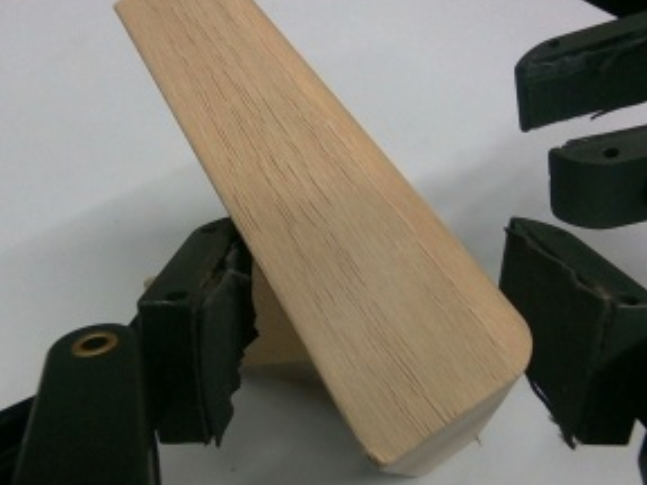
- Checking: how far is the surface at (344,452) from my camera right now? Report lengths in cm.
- Around 17.0 centimeters.
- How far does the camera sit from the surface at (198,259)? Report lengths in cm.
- Around 8.4 centimeters.
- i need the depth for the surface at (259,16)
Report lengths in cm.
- Around 11.0 centimeters.
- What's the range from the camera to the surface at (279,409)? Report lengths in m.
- Around 0.176 meters.
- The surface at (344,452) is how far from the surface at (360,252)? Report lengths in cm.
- Around 11.5 centimeters.
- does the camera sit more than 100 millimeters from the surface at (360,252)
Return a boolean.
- False
